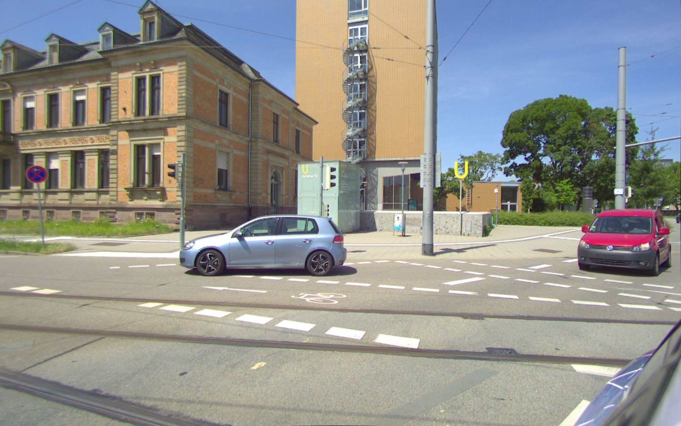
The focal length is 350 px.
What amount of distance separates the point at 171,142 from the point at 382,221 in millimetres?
14064

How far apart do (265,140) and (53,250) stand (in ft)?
58.8

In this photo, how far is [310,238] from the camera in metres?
8.52

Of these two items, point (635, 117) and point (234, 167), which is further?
point (635, 117)

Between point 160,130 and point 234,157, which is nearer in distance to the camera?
point 160,130

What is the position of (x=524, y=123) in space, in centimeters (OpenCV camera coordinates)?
(3246, -1414, 6082)

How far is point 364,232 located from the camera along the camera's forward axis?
71.8ft

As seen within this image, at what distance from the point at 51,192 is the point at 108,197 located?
6583 millimetres

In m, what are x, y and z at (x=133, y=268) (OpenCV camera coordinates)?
(-5.33, 1.51, 9.28)

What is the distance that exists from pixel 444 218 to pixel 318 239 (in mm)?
15187

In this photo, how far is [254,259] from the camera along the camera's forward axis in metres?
8.31

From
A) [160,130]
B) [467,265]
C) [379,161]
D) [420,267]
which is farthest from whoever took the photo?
[379,161]

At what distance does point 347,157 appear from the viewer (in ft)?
154

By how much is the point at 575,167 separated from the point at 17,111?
67.4 meters

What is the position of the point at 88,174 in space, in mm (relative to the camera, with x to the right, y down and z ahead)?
(-17080, -2316, 24259)

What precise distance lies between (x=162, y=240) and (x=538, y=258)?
15.9m

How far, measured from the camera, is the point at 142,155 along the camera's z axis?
2223 cm

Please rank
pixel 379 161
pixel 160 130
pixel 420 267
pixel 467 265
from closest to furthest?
1. pixel 420 267
2. pixel 467 265
3. pixel 160 130
4. pixel 379 161

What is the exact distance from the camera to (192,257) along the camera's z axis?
823cm

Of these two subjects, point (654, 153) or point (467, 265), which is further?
point (654, 153)

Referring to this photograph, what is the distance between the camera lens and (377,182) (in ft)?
150

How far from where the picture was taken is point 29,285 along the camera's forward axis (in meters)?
6.92

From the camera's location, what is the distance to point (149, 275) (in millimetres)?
8156
